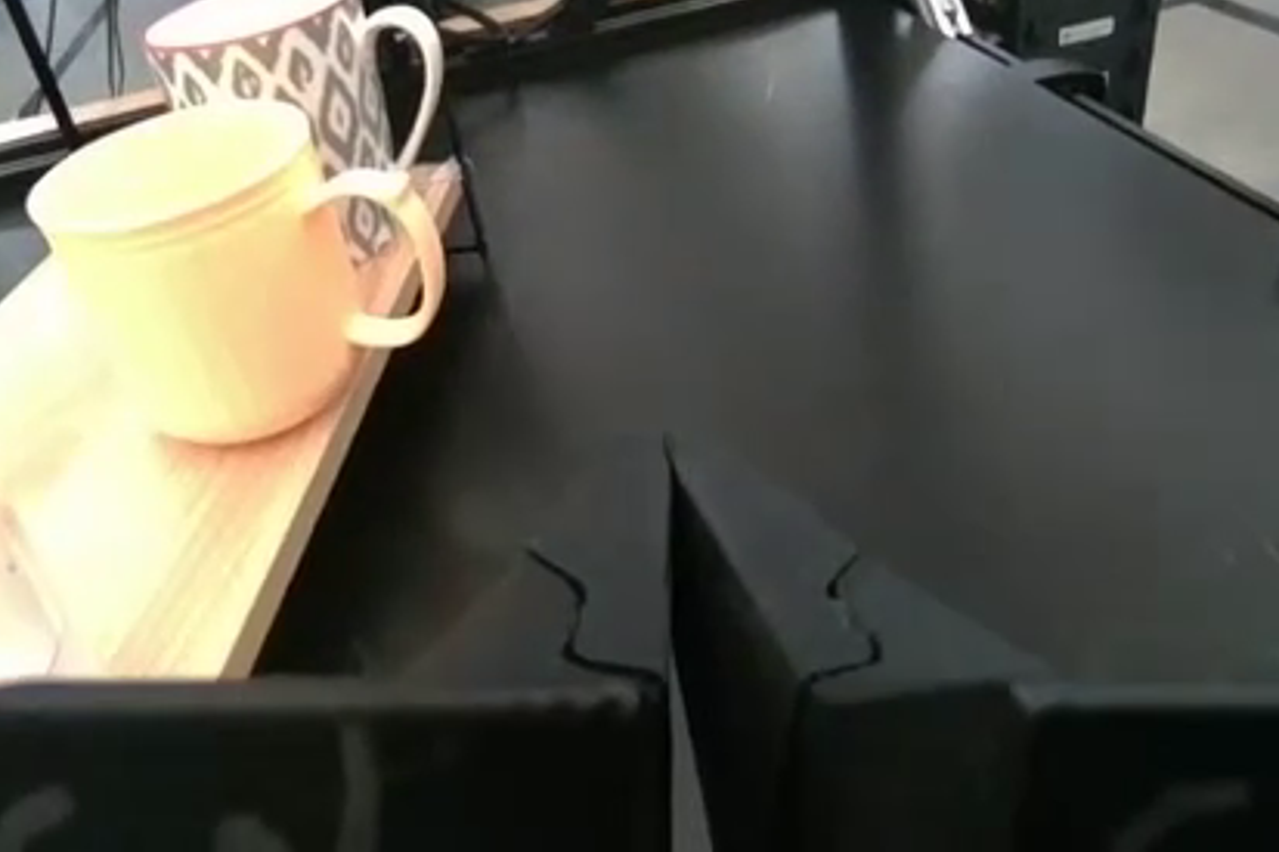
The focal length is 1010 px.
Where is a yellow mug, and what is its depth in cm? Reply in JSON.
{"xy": [181, 212], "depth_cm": 27.3}
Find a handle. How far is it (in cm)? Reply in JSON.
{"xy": [373, 329], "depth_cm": 32.6}
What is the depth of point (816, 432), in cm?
35.2
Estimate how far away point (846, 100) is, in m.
0.577
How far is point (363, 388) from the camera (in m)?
0.356
